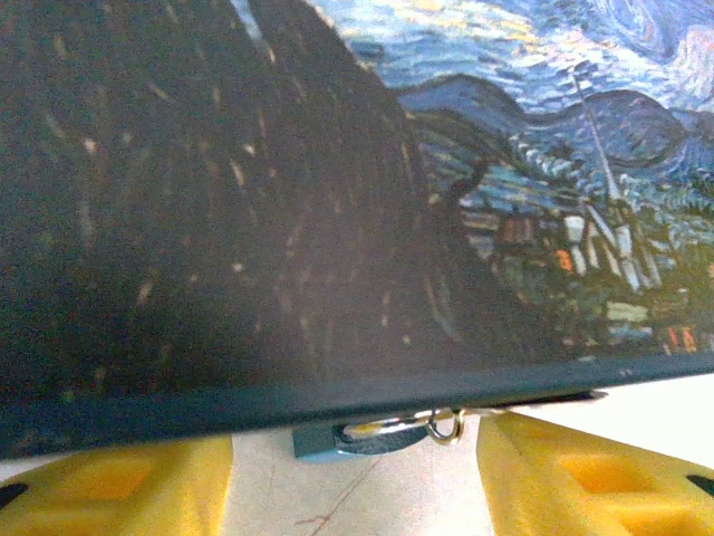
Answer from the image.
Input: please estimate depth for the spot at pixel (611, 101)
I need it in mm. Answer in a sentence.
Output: The depth of the spot at pixel (611, 101) is 69 mm.
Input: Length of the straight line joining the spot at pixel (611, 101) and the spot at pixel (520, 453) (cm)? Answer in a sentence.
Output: In the real scene, the spot at pixel (611, 101) and the spot at pixel (520, 453) are separated by 5.9 cm, point to point.
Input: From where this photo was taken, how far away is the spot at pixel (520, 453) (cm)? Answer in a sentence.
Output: The estimated depth of the spot at pixel (520, 453) from the camera is 7.2 cm.
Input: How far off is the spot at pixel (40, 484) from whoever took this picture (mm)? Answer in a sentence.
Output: Seen from the camera, the spot at pixel (40, 484) lies at a depth of 63 mm.
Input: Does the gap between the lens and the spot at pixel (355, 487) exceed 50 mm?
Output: yes
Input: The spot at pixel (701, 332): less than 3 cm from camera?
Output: no
